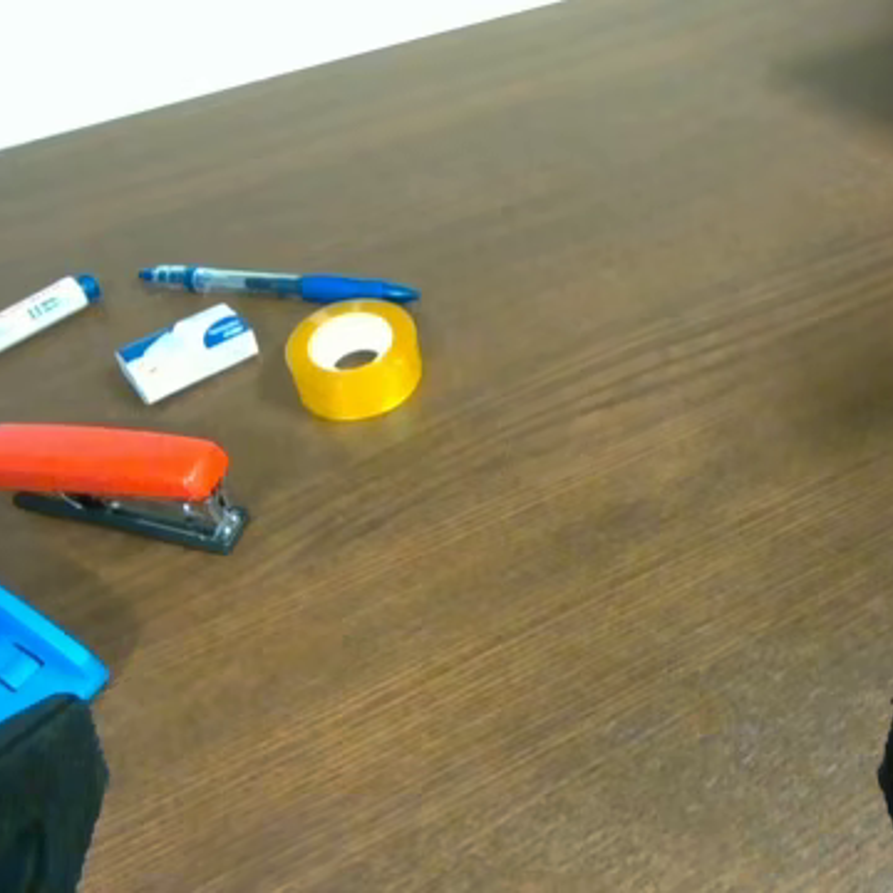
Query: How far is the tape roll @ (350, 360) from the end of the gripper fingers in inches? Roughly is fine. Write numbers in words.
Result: Ten inches
